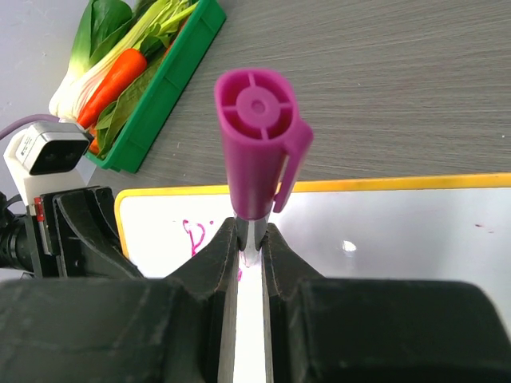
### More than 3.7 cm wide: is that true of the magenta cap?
No

